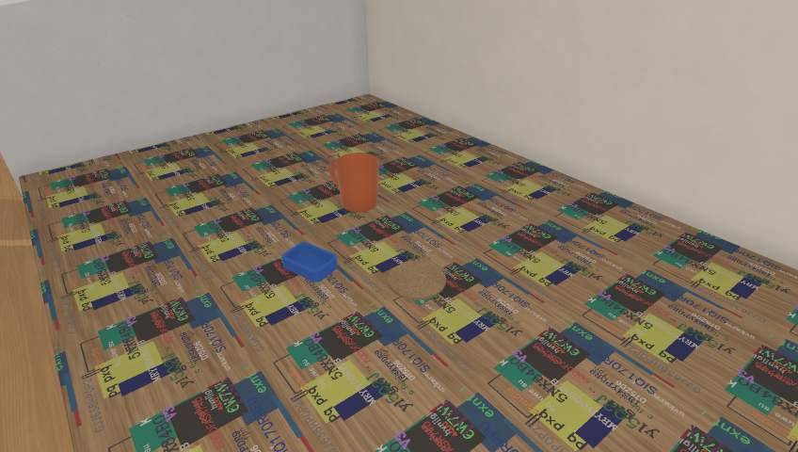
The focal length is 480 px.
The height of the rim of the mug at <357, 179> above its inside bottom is 0.091 m.
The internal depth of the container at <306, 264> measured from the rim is 0.015 m.
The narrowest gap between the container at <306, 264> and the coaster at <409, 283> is 0.091 m.
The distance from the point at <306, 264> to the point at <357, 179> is 0.203 m.
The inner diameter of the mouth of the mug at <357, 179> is 0.084 m.
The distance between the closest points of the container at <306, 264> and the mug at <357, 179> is 0.151 m.
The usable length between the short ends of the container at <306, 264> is 0.072 m.
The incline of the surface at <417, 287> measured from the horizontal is 0°.
